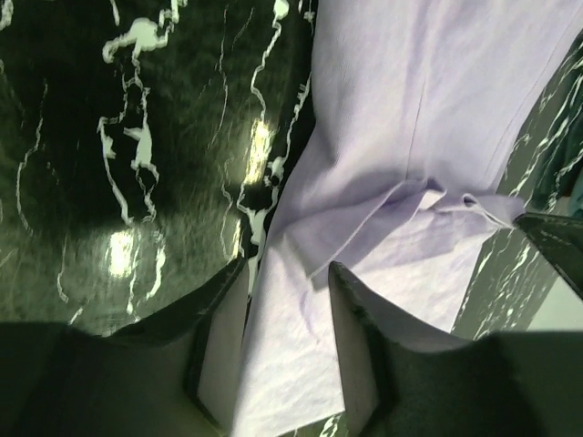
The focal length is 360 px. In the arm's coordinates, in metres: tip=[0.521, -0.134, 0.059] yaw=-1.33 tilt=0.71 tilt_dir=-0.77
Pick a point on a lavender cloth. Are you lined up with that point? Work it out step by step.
Lavender cloth: pixel (428, 86)
Spot straight below the gripper: (238, 225)
Gap right in the picture ≈ 0.118 m
Gap up in the picture ≈ 0.061 m
Picture right, in the arm's axes = (cos(yaw), sin(yaw)) = (cos(-1.33), sin(-1.33)) = (0.238, -0.971)
Picture up, in the arm's axes = (-sin(yaw), cos(yaw)) = (0.971, 0.238)
Move = gap right × picture right + gap up × picture up = 0.118 × (0.238, -0.971) + 0.061 × (0.971, 0.238) = (0.087, -0.100) m
New position = tip + move = (0.521, -0.134) + (0.087, -0.100) = (0.608, -0.234) m
Length of the move = √(0.087² + (-0.100)²) = 0.133 m
Lined up (within 0.02 m)? 0.133 ≥ 0.02, so no
